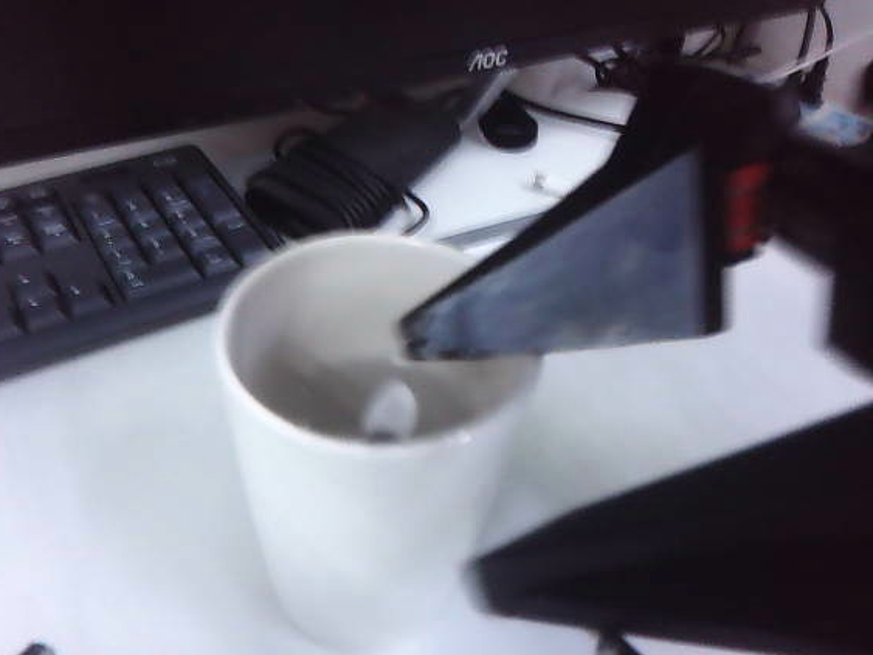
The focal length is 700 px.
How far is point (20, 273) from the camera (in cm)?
33.5
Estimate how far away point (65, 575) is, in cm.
25.5
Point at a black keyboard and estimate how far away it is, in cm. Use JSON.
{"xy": [13, 280], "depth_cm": 33.1}
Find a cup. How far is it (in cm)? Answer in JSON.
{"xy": [368, 523], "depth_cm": 16.6}
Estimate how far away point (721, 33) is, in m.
0.630
